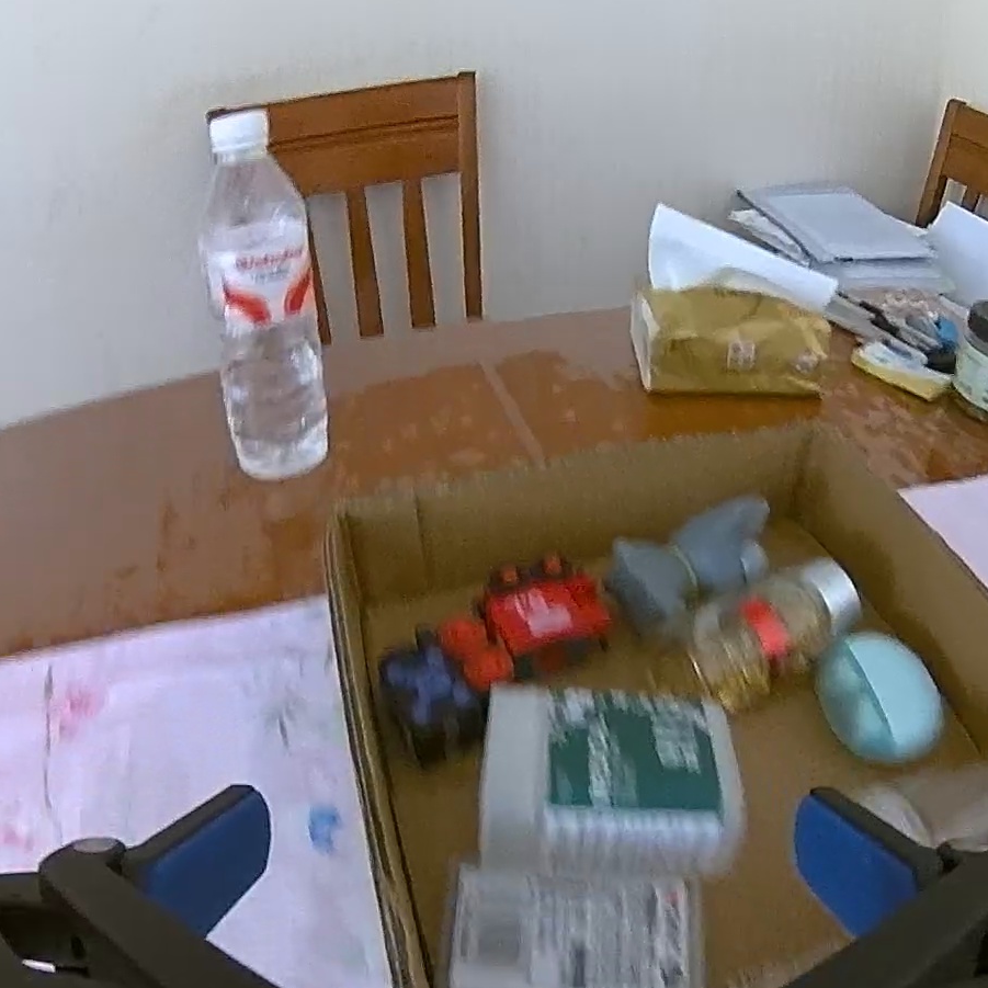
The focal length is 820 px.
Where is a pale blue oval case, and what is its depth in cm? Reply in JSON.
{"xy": [879, 699], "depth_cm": 30.1}
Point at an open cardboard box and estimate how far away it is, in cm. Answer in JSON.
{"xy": [958, 567], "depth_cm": 30.9}
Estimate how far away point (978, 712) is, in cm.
30.8
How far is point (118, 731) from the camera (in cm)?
33.8
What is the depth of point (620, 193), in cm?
123.2
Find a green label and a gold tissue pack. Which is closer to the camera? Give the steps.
Green label: at (613, 781), depth ~ 24.7 cm
Gold tissue pack: at (728, 337), depth ~ 52.0 cm
Compare the depths: 24.7 < 52.0
Answer: green label
